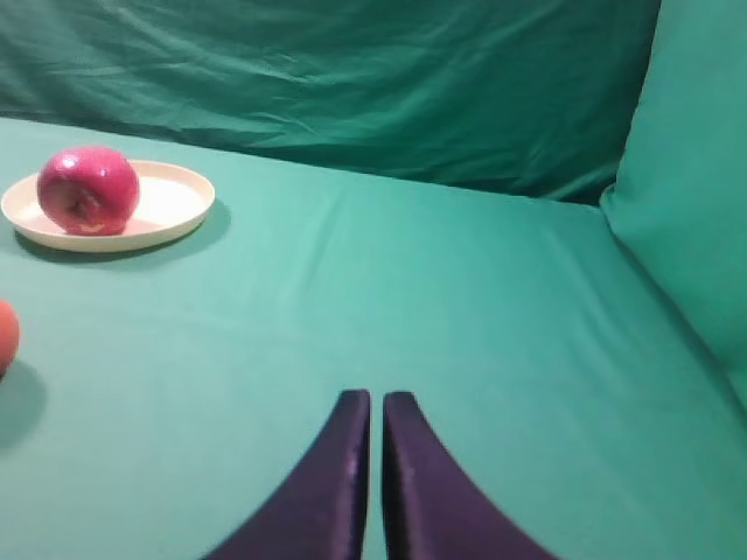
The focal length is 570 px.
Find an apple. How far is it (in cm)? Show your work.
Location: (86, 186)
Opposite edges: (88, 146), (88, 235)
Span in the image = 235 - 146 = 89 px
Actual span: about 8.1 cm
Distance from the camera = focal length * actual span / span in the image = 570 * 8.1 / 89 = 51.9 cm
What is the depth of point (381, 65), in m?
0.76
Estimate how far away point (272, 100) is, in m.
0.78
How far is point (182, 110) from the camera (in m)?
0.79
